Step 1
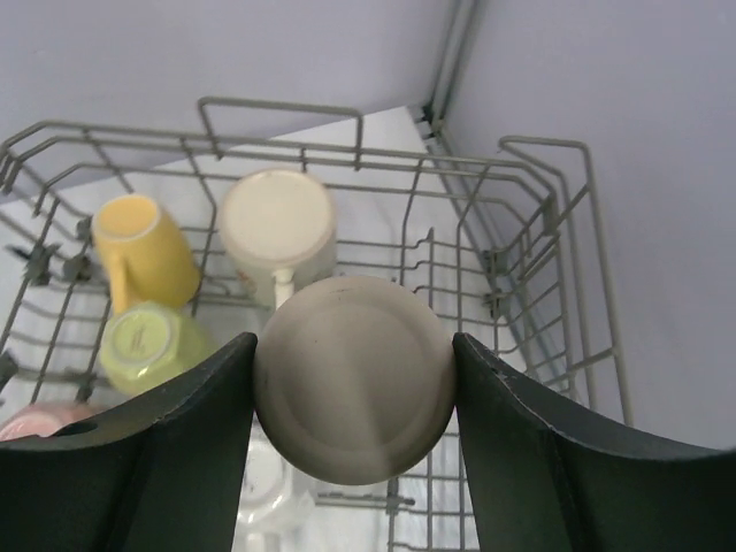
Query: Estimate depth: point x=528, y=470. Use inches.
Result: 3.2 in.
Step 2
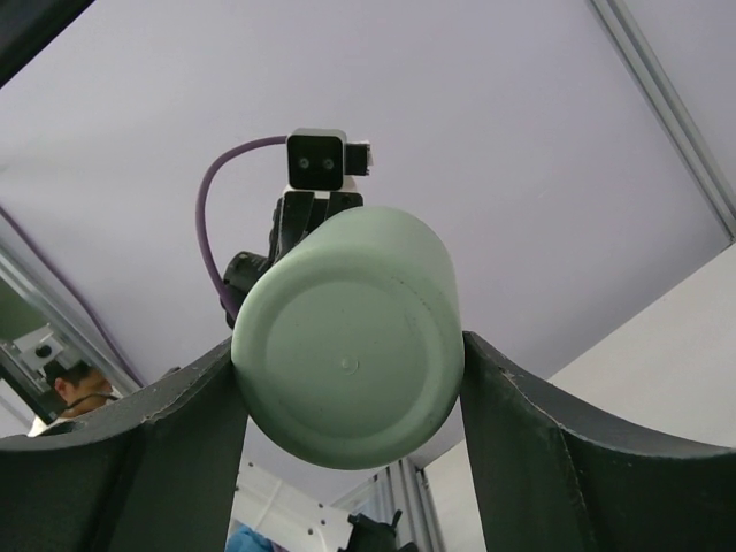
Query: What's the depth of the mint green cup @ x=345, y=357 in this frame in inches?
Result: 4.4 in.
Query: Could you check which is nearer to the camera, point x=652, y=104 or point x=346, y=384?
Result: Point x=346, y=384.
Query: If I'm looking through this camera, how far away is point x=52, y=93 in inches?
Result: 27.3 in.
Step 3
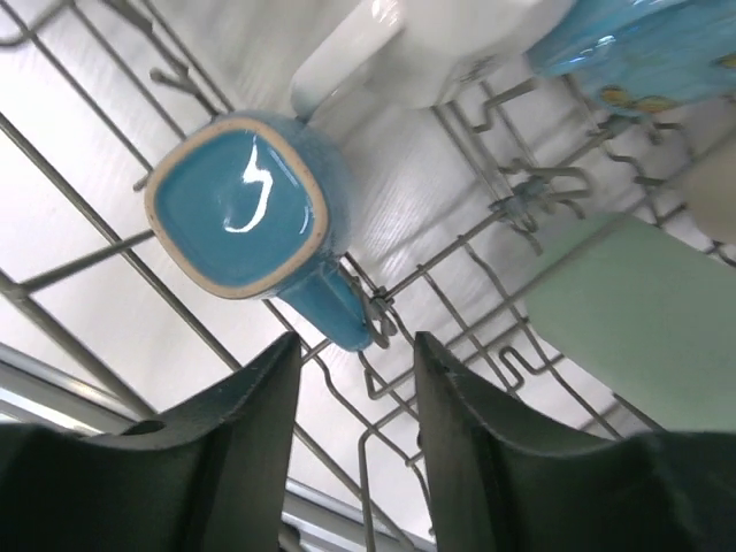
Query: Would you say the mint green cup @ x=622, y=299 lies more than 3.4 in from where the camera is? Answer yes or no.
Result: Yes.
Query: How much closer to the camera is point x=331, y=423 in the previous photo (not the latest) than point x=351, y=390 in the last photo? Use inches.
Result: 8.7 in.
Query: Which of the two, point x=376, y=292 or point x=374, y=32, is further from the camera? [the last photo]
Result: Point x=376, y=292.
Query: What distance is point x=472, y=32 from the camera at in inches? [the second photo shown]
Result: 27.2 in.
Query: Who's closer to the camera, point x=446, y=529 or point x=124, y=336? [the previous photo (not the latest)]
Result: Point x=446, y=529.
